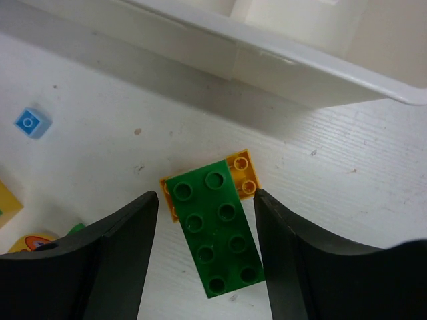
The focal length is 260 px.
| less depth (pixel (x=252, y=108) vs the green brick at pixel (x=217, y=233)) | the green brick at pixel (x=217, y=233) |
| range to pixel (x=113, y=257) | 9 cm |
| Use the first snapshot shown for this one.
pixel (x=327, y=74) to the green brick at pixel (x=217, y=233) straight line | 9 cm |
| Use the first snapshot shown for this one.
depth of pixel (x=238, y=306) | 20 cm |
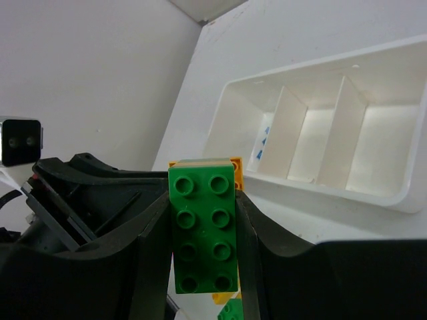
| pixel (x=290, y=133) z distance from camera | 37 cm |
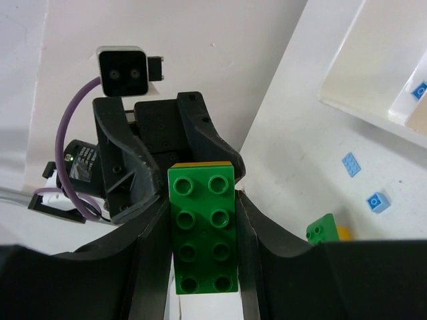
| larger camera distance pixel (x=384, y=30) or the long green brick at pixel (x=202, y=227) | pixel (x=384, y=30) |
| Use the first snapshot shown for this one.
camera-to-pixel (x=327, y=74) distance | 10 cm |
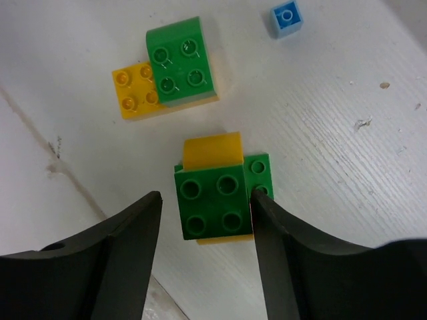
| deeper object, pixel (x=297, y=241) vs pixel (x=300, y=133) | pixel (x=300, y=133) |
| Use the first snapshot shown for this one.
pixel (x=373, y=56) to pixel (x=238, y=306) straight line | 19 cm |
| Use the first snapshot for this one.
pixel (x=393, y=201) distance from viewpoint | 19 cm |
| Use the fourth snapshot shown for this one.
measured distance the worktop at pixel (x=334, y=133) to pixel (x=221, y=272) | 12 cm |
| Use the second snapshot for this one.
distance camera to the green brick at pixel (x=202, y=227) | 13 cm |
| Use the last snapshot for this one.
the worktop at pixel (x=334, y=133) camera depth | 17 cm |
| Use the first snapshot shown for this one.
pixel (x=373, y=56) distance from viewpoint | 16 cm |
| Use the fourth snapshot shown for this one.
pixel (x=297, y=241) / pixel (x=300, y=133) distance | 11 cm |
